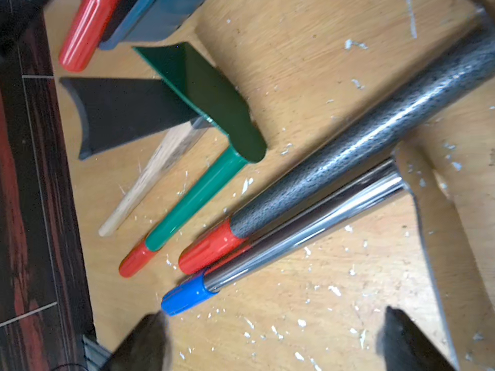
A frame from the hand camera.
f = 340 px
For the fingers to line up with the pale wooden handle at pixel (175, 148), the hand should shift four inches to the left.
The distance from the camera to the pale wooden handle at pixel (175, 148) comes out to fourteen inches.
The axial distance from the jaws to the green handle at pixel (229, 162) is seven inches.
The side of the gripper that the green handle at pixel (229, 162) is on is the left.
